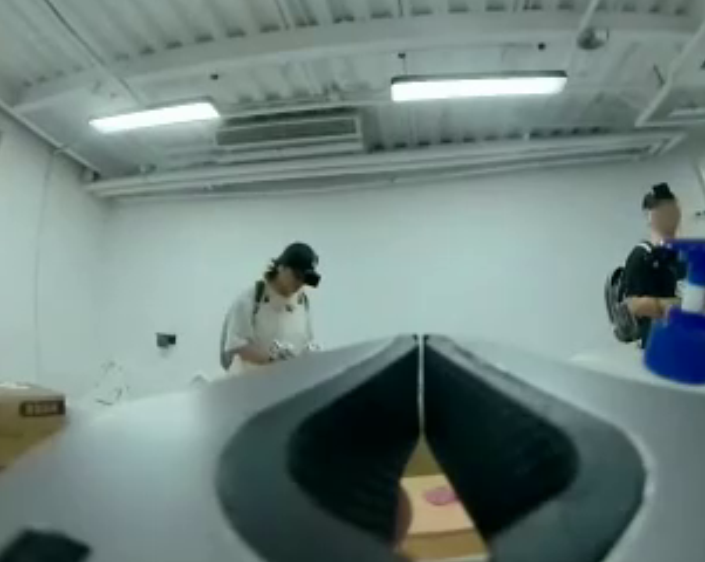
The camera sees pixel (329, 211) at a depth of 331.3 cm.
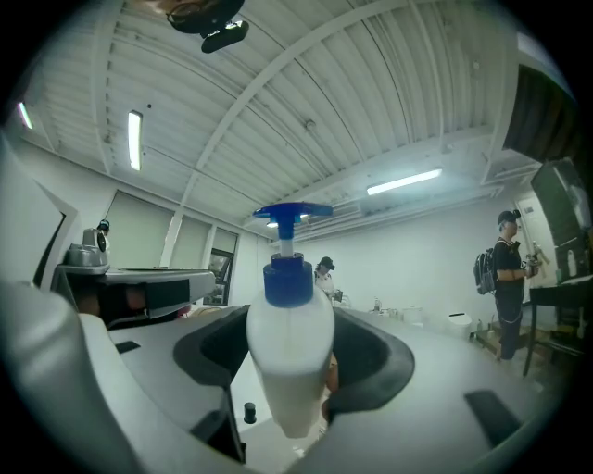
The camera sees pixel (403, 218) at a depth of 255.1 cm.
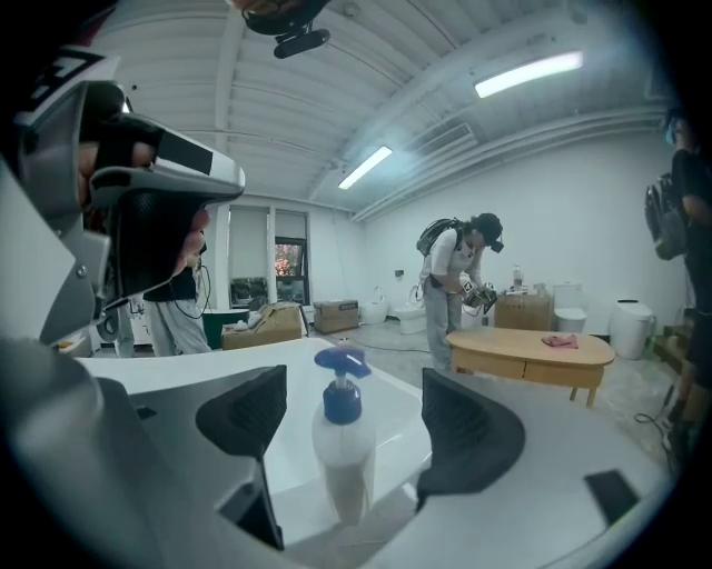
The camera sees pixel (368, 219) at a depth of 411.2 cm.
